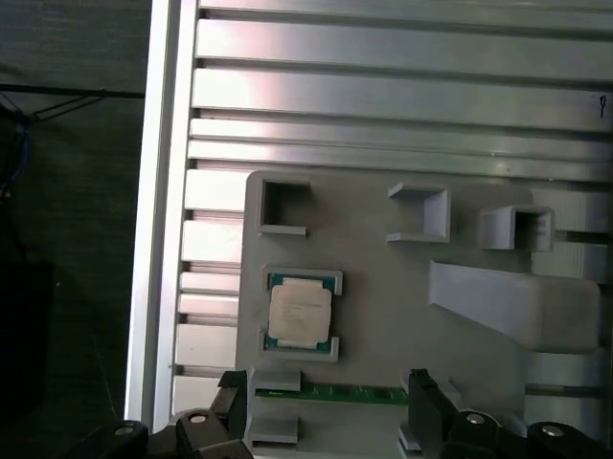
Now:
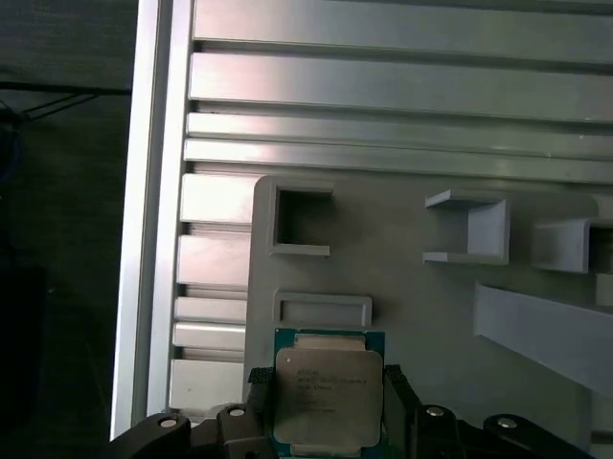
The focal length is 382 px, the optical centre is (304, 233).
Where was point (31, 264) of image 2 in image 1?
[39, 259]
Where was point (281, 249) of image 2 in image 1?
[266, 229]
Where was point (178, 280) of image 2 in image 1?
[183, 258]
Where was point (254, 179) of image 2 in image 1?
[246, 173]
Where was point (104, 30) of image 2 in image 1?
[110, 35]
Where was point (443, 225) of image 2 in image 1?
[404, 212]
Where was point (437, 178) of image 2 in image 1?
[399, 173]
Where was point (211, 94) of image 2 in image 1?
[211, 103]
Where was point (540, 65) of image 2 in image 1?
[487, 79]
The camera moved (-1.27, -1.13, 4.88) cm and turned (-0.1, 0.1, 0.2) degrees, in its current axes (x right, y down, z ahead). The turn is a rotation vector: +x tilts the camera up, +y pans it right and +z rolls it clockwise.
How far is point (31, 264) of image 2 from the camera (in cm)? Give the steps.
Same point in image 1: (39, 259)
Lens distortion: small
Without the rotation = (39, 259) rotated by (0.1, -0.1, -0.2) degrees = (38, 259)
Disparity in x = 38 - 31 = 7 px, too small to triangulate
Depth by eye ~ 109.0 cm
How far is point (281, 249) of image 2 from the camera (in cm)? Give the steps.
Same point in image 1: (266, 229)
Lens distortion: small
Without the rotation = (266, 229) rotated by (0.1, -0.1, -0.2) degrees = (265, 228)
Disparity in y = 228 - 249 = -21 px
Pixels from centre = 228 - 233 = -5 px
Depth = (focal length * move down - pixels from centre * move ahead) / disparity = (382 * (-1.13) - (-5) * 4.88) / (-21) = (-431.66 - (-24.4)) / (-21) = -407.26 / (-21) = 19.4 cm
